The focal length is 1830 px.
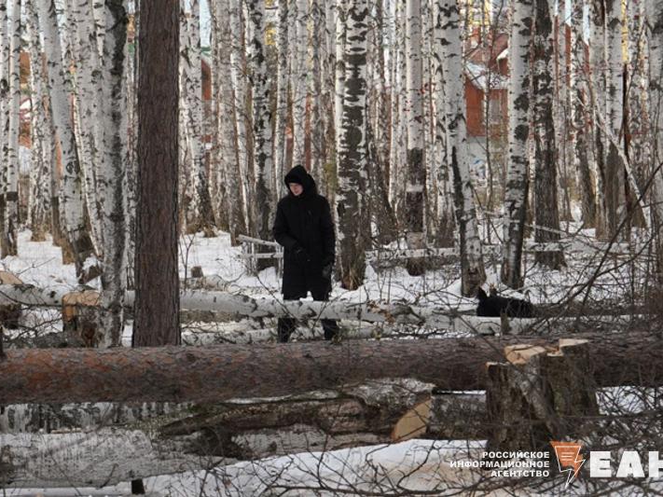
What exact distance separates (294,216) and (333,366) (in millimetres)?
7044

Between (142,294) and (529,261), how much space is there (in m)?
17.6

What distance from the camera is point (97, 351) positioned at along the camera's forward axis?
10422 millimetres

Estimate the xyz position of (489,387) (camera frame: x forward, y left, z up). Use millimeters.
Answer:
(10099, -869, -766)

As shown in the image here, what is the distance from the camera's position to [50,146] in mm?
42400

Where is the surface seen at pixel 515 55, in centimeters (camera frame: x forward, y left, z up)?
(2420, -243, 255)

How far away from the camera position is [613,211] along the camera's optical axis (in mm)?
17360

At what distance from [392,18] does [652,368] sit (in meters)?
46.7

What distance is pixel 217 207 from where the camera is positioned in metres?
53.8

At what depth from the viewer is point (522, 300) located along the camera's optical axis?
49.5 ft

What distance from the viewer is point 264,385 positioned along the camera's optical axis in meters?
10.3

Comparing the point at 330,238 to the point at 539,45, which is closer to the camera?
the point at 330,238

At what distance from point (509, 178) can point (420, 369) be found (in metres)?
13.9

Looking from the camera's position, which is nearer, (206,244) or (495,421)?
(495,421)

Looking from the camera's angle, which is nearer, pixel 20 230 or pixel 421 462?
pixel 421 462

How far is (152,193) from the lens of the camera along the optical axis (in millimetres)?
12868

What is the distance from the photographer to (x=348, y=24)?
2549 cm

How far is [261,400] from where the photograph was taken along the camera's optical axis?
10.2m

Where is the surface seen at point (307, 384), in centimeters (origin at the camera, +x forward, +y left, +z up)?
(1037, 14, -77)

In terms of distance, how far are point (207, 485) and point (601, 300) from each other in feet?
17.9

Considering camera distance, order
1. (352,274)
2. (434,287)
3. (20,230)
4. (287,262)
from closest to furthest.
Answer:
(287,262)
(434,287)
(352,274)
(20,230)

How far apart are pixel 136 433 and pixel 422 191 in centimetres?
2087

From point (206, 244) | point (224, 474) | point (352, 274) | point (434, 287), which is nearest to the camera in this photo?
point (224, 474)
